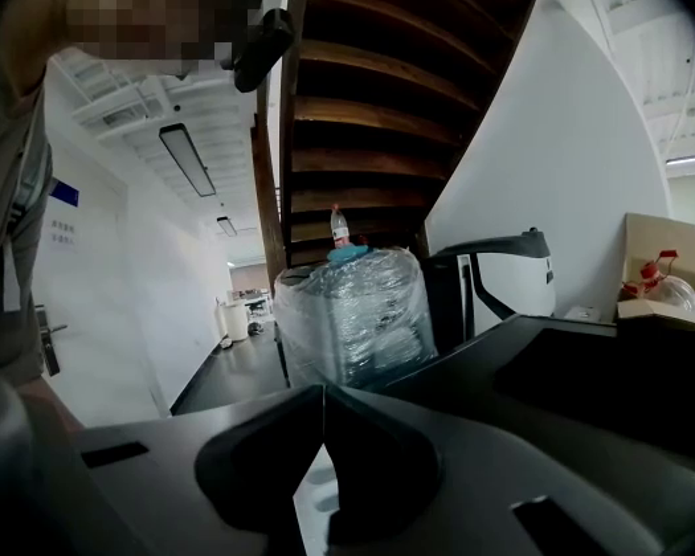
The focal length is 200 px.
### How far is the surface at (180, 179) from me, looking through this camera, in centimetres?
193.1

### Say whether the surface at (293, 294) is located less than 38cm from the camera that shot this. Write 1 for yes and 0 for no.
0

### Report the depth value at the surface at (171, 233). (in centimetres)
200.2

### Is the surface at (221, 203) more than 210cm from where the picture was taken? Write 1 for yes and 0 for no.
1

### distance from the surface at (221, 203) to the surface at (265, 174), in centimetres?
232.0

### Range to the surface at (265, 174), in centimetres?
136.4

